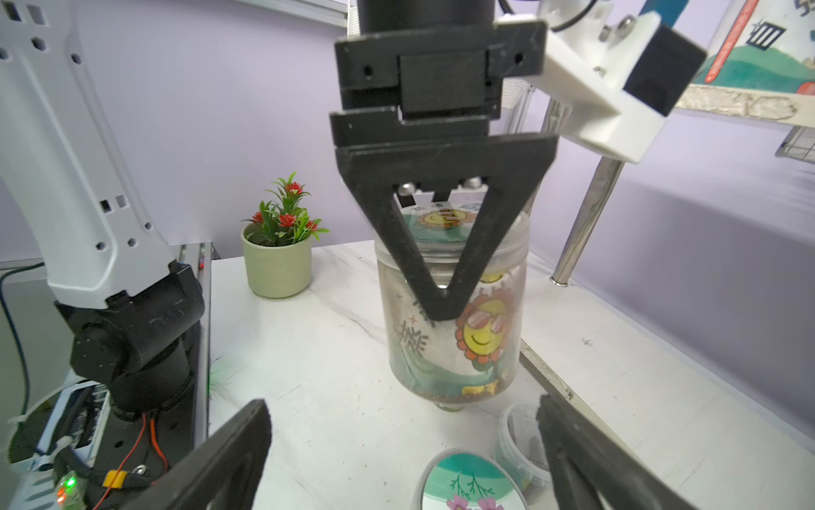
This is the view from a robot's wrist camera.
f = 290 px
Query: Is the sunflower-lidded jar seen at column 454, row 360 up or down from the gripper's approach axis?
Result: down
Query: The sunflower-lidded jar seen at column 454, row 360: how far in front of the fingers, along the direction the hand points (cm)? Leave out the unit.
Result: 4
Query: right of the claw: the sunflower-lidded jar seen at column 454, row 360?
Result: Yes
